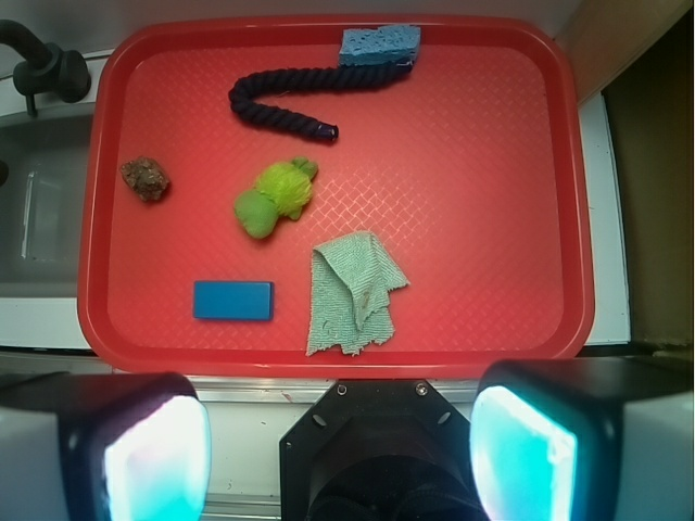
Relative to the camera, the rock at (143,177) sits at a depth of 28.4 centimetres.
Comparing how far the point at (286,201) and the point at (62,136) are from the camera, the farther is the point at (62,136).
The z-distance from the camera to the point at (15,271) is 30.9 centimetres.
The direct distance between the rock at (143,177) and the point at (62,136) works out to 11.9 centimetres.
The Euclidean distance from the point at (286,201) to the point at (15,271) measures 26.6 centimetres.
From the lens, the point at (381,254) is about 27.9 centimetres away.
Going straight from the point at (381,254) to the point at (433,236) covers 5.0 centimetres.
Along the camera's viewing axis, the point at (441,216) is 29.5 centimetres out.
